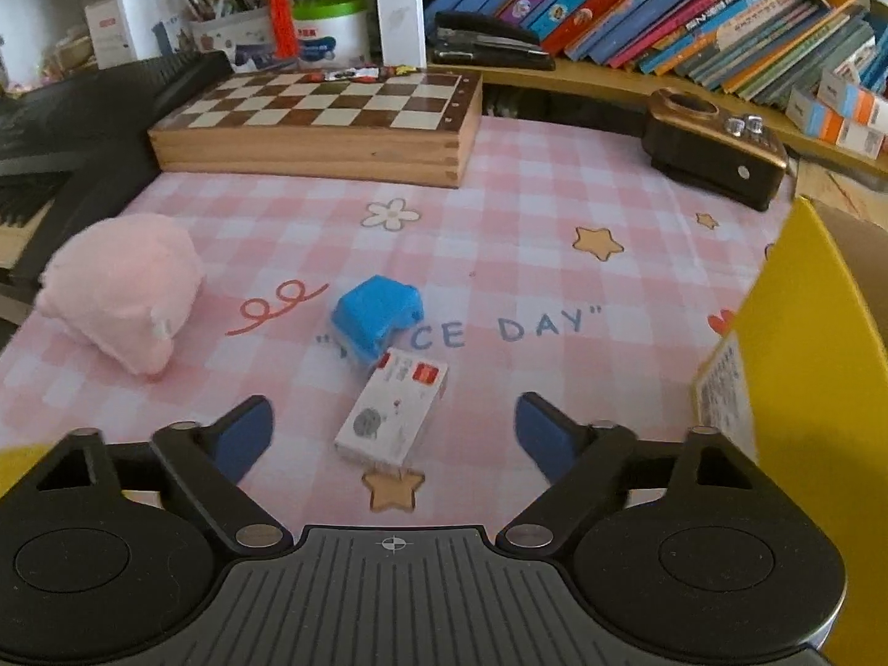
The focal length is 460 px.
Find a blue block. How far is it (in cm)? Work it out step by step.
Location: (376, 316)
Endpoints: (342, 345), (408, 284)
Size in pixels = sqrt((408 - 342)^2 + (345 - 284)^2) = 90 px
Actual size: about 4.5 cm
Depth = focal length * actual size / size in pixels = 460 * 4.5 / 90 = 23.0 cm
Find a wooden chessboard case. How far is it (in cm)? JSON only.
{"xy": [321, 129], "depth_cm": 32.9}
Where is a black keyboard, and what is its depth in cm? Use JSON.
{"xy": [19, 153], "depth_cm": 43.0}
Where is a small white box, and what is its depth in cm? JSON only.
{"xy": [395, 416], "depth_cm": 19.1}
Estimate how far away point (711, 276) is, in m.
0.256
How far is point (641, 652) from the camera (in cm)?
3.3
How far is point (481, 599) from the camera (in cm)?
4.3
